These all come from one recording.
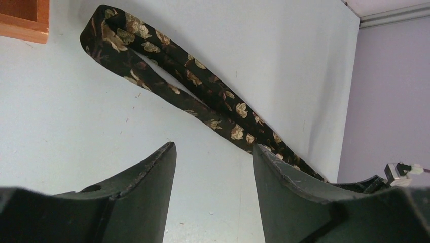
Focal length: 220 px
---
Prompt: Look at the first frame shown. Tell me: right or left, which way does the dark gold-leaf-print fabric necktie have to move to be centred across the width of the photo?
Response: right

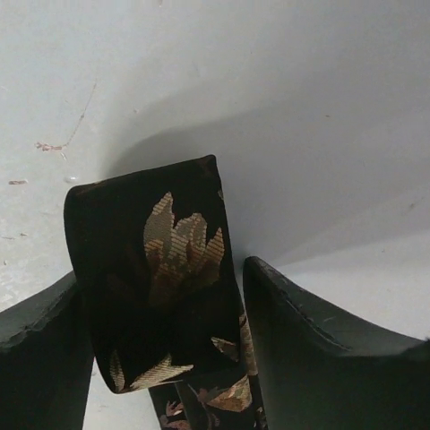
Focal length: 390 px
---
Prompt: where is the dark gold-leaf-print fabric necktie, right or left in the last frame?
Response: left

